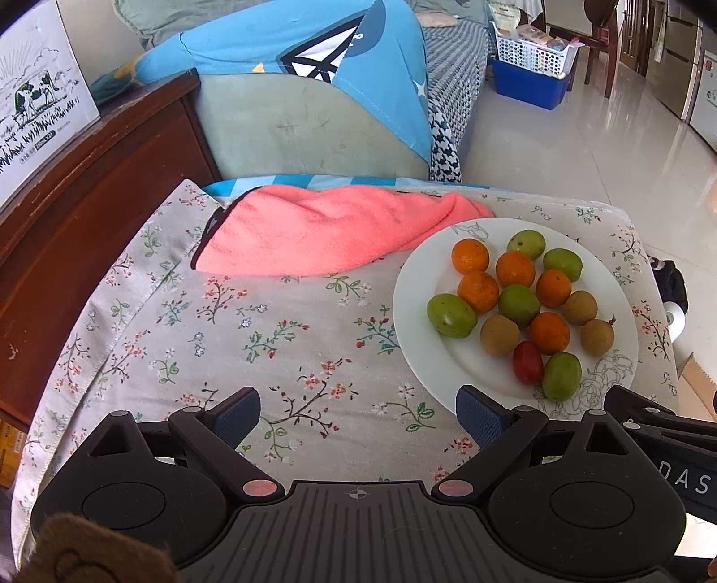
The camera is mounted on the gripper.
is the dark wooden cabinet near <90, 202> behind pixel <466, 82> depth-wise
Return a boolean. false
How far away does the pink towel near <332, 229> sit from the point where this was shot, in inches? 11.6 in.
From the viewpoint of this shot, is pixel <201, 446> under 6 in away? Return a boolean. true
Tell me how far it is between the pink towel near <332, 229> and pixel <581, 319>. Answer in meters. roughly 0.222 m
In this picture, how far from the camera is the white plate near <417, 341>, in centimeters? Maybe 22.8 cm.
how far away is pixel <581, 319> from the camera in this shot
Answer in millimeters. Approximately 212 mm.
